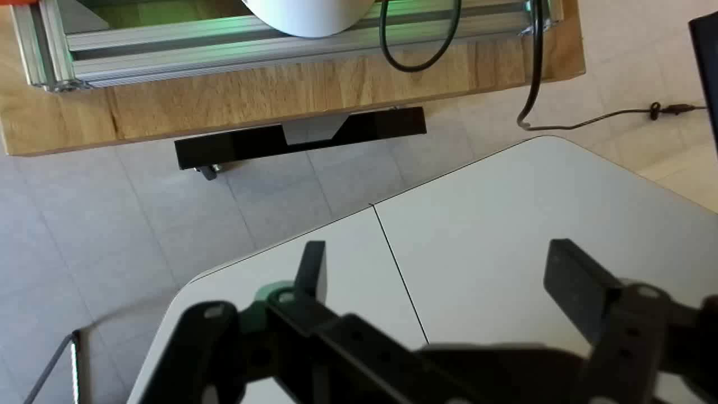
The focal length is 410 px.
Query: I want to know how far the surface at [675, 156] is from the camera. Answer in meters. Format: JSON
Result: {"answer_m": 1.424}
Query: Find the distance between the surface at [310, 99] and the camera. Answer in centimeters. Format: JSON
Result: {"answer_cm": 42.4}
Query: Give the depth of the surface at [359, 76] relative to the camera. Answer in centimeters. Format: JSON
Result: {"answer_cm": 43.2}
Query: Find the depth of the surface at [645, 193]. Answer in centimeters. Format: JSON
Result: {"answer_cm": 50.2}
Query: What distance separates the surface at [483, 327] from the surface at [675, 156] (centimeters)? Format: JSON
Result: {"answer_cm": 137.0}
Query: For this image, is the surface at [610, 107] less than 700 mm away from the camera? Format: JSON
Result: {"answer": false}
